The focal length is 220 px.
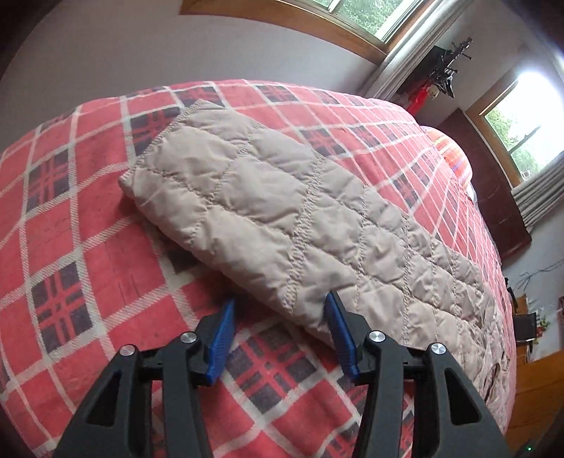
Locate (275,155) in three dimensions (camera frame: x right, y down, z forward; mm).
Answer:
(-3, -58, 142)

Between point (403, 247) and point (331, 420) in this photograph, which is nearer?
point (331, 420)

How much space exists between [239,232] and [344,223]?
0.241ft

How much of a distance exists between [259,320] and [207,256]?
1.64 inches

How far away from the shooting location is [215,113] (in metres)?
0.133

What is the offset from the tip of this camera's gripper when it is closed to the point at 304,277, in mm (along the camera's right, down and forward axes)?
(13, -14, -17)

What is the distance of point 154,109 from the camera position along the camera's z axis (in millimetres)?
125

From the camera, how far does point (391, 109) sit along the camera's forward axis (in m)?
0.393

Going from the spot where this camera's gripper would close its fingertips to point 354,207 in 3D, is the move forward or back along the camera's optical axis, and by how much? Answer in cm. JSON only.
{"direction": "forward", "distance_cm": 2.4}

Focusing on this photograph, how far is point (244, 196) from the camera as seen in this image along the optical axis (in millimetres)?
118

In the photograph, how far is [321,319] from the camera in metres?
0.110

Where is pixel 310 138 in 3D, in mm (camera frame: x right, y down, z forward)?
(28, -93, 184)

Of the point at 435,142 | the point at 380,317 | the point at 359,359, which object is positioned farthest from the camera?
the point at 435,142

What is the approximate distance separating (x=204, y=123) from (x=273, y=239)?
0.093 metres

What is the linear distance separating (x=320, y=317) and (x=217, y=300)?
0.055m

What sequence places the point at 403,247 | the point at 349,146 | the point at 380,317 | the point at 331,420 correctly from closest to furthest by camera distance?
the point at 331,420 → the point at 380,317 → the point at 403,247 → the point at 349,146

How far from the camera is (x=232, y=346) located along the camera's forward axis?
95 millimetres

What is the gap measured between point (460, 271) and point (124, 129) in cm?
35.3

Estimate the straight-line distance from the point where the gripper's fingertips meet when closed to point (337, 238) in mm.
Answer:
51

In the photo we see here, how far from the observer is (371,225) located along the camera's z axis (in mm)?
155

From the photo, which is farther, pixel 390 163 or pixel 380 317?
pixel 390 163

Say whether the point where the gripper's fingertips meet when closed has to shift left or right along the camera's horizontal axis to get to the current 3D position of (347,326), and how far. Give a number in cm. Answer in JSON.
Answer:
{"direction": "right", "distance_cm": 3.0}

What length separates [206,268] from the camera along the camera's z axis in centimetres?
10.7

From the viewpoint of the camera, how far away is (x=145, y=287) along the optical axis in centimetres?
8.8

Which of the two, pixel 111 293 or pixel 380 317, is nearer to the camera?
pixel 111 293

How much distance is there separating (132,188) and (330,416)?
17.3cm

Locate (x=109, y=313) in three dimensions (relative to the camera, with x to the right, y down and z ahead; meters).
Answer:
(-0.082, 0.035, 0.075)
